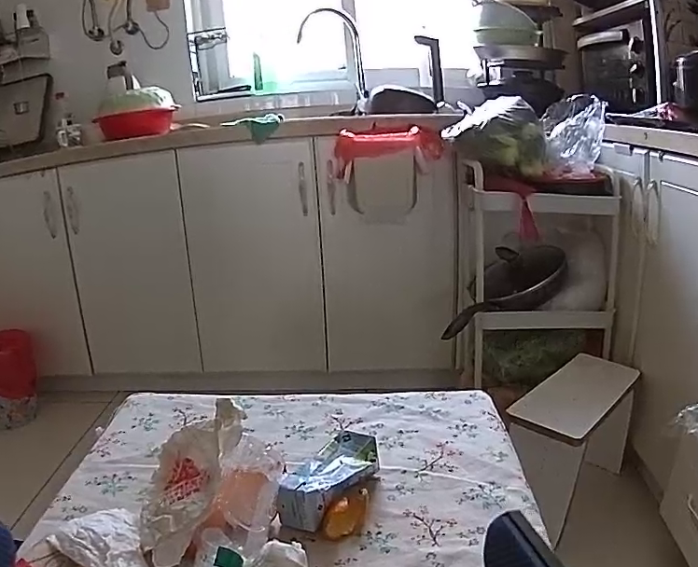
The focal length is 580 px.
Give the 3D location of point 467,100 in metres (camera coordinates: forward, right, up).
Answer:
(1.910, 0.424, 0.640)

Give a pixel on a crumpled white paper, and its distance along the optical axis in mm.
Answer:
(109, 545), 428 mm

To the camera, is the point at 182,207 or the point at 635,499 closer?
the point at 635,499

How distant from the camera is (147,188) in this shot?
1499 mm

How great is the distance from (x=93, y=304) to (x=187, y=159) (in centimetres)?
52.7

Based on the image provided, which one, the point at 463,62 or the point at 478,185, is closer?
the point at 478,185

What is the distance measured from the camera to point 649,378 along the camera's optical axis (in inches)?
45.18

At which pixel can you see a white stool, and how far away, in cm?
(576, 423), 99.0 cm

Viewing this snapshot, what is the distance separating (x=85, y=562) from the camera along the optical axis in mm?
413

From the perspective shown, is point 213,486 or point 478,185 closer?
point 213,486

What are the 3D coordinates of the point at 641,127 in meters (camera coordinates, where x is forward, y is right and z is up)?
(1.116, 0.650, 0.356)

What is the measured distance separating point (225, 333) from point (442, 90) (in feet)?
3.52

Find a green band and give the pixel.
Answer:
(227,561)

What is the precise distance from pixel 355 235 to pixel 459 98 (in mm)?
748

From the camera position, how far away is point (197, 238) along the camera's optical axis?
1.54 metres

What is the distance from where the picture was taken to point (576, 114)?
126.7 cm

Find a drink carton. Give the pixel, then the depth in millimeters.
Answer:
(328, 479), 516 millimeters

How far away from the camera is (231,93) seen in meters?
1.96

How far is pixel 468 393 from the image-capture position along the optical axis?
0.75 meters

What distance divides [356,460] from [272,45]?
1.77 meters

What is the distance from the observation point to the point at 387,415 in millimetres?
706

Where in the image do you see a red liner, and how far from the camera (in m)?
(2, 377), 1.411 m
